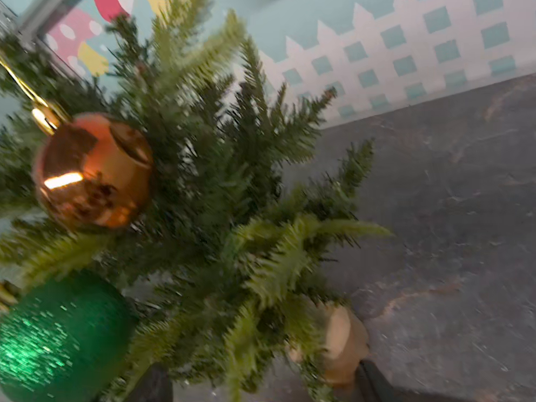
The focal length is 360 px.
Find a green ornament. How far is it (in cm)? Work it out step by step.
Location: (62, 336)
Edge pixels: (19, 298), (105, 387)
Size in the image = sqrt((105 - 19)^2 + (387 - 298)^2) = 124 px
True size: about 5.2 cm
Distance from the camera = focal length * true size / size in the image = 360 * 5.2 / 124 = 15.1 cm
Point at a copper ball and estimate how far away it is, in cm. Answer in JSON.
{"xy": [91, 174], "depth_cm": 14.2}
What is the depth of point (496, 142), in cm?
44.2
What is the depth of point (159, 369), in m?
0.091
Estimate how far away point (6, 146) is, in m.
0.201
